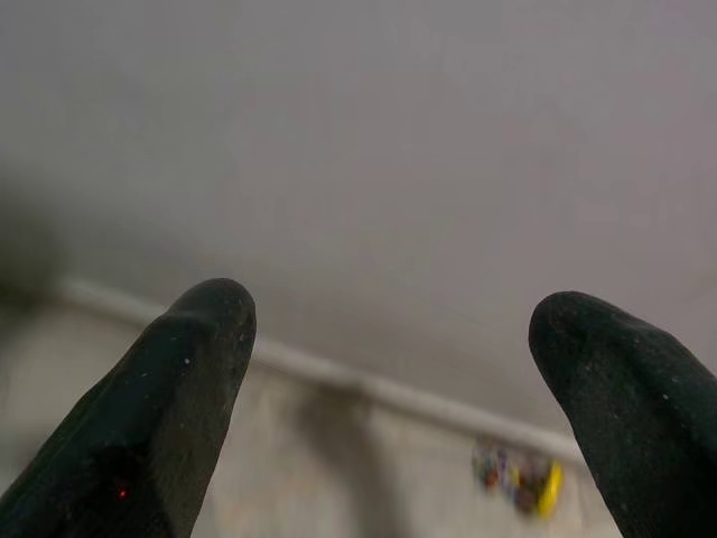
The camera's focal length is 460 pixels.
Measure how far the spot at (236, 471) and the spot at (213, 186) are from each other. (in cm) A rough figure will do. about 40 centimeters
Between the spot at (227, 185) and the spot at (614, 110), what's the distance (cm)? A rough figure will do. about 31 centimeters
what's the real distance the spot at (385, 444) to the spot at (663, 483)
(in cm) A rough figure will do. about 65 centimeters
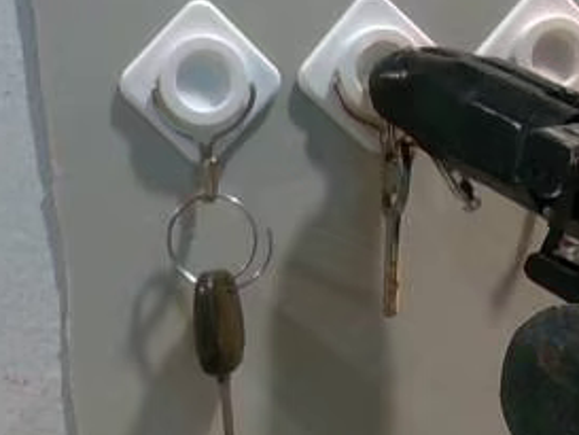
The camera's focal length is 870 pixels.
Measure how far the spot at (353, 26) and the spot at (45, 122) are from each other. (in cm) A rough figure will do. about 10 centimeters
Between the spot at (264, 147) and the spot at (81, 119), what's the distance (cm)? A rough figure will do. about 6 centimeters
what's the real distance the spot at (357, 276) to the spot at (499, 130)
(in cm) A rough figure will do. about 9 centimeters
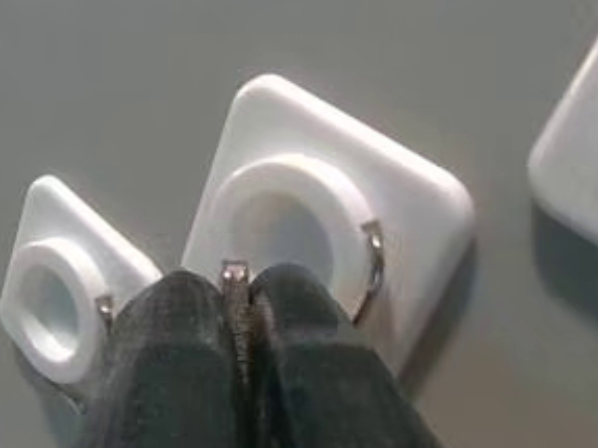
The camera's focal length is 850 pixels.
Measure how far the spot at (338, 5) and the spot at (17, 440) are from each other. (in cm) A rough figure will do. about 13 centimeters
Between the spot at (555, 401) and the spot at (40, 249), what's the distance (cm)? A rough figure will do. about 9 centimeters
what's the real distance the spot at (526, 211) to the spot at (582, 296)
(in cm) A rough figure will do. about 1 centimeter
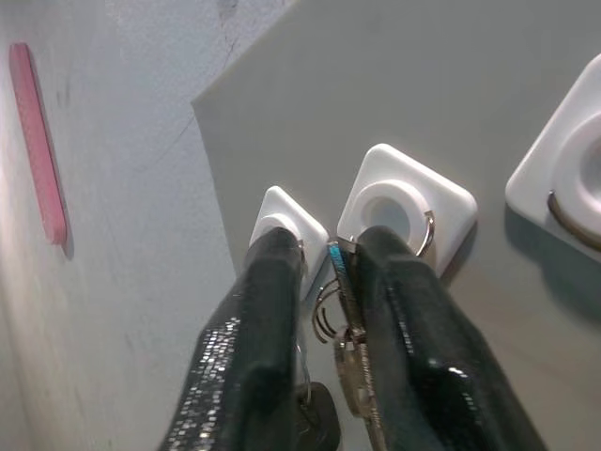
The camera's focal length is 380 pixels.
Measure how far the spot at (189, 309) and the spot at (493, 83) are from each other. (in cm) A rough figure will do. about 22 centimeters
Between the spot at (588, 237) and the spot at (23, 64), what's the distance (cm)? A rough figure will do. about 60 centimeters
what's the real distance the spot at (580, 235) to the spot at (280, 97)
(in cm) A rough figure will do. about 11 centimeters
